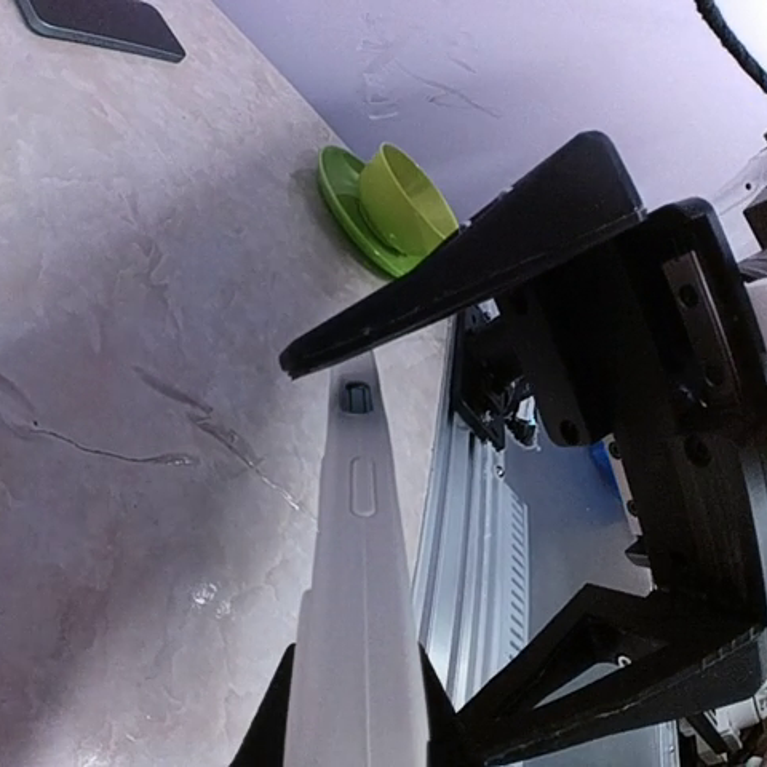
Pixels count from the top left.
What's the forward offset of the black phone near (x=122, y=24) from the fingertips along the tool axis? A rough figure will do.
34cm
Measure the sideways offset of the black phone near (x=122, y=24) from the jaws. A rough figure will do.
Left by 16cm
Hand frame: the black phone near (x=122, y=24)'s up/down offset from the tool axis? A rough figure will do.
Up by 17cm
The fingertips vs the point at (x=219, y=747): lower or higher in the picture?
Higher
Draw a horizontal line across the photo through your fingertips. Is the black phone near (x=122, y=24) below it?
No
